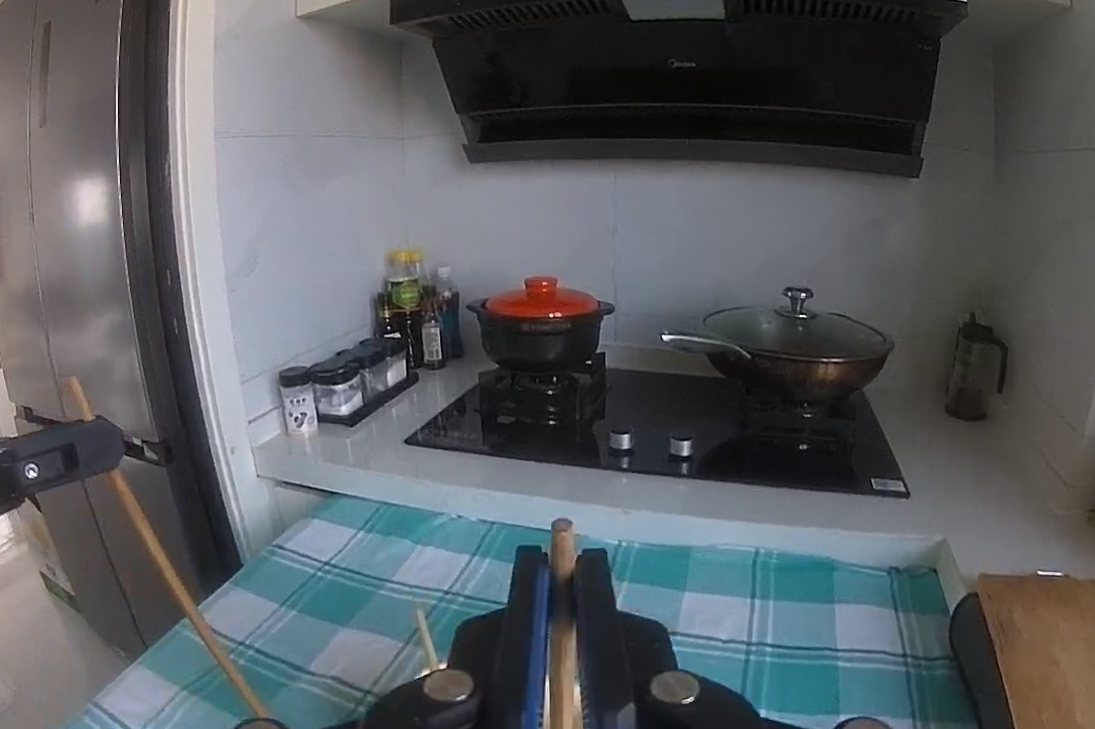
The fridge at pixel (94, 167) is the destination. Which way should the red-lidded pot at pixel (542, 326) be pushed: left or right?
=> Left.
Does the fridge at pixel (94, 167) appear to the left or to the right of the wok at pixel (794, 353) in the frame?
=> Left.
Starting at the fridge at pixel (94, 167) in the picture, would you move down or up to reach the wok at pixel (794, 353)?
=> Down.
